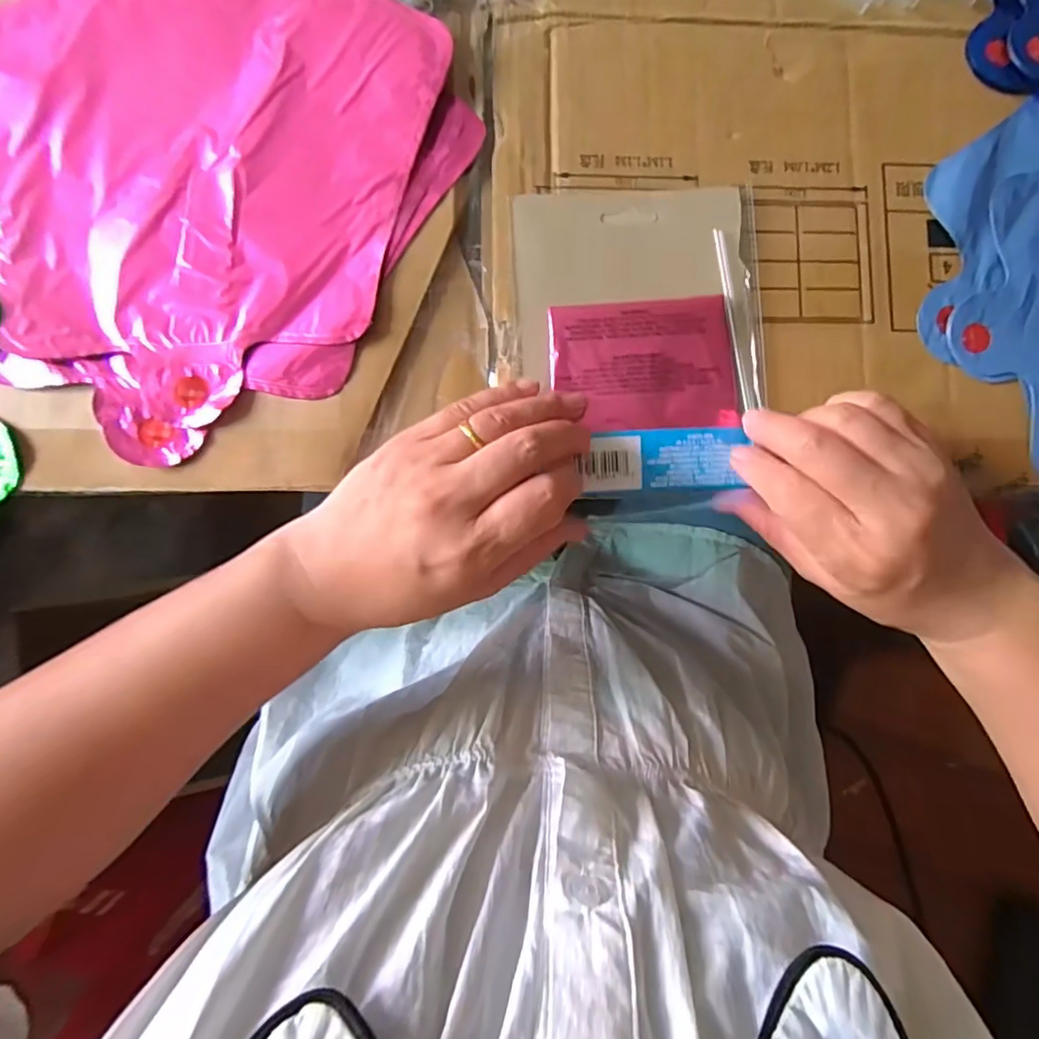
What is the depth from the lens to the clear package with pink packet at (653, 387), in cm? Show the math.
Opposite edges: (642, 191), (644, 522)
Physical size parallel to the image plane ~ 16.3 cm
Apparent size = sqrt((644 - 642)**2 + (522 - 191)**2) = 331 px
Focal length ~ 570 px
Distance = focal length * physical size / apparent size = 570 * 16.3 / 331 = 28.1 cm
